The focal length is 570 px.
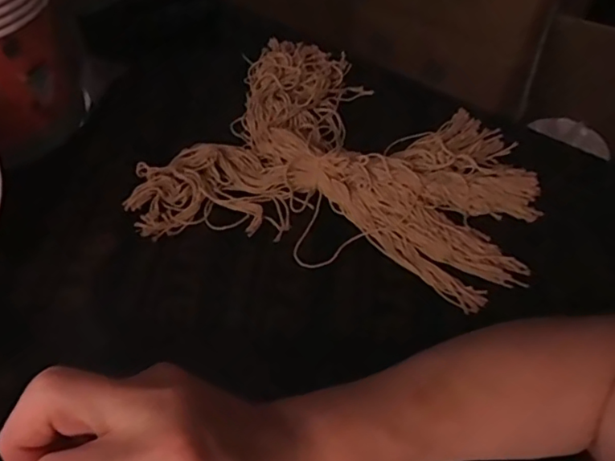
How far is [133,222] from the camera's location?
482 mm

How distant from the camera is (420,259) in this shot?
46.0 centimetres

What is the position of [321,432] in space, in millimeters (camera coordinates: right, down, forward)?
(7, 97, 275)

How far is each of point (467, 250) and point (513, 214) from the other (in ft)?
0.225

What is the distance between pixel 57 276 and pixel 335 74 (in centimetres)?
33.8

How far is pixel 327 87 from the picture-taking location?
0.588 meters

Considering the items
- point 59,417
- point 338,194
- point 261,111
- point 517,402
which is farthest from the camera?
point 261,111

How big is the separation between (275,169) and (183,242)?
102 millimetres

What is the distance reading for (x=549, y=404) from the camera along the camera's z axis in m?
0.306

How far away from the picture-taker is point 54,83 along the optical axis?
0.508 meters

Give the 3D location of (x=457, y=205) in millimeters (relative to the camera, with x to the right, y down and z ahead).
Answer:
(131, -22, 498)

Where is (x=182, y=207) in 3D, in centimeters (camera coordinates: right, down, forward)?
(-10.8, -2.0, 49.4)

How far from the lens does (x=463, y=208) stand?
0.497 metres

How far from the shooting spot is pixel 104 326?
1.384 ft

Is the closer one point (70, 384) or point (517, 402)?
point (70, 384)

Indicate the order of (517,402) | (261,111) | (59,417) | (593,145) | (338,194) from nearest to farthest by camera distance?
(59,417)
(517,402)
(338,194)
(261,111)
(593,145)

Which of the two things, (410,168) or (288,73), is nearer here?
(410,168)

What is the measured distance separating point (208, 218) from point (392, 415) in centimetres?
26.3

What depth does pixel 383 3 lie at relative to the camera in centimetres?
141.5

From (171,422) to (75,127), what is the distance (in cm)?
40.6

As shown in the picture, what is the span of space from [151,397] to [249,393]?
0.182m

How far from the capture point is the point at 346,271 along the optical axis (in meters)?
0.454

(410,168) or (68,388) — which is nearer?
(68,388)
